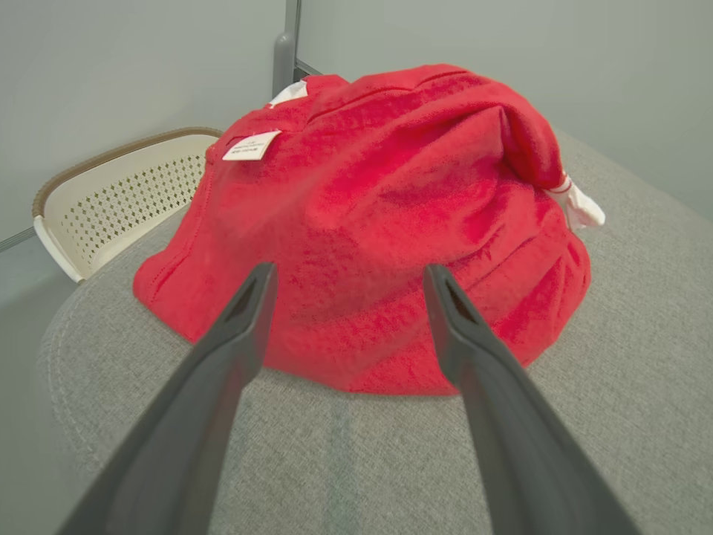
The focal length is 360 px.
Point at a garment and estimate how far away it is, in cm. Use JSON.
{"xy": [404, 173], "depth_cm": 13.8}
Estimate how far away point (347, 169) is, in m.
0.145
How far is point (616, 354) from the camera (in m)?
0.221
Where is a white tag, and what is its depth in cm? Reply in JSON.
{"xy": [249, 149], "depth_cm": 20.8}
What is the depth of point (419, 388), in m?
0.179
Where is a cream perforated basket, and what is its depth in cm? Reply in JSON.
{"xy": [110, 198], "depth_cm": 54.6}
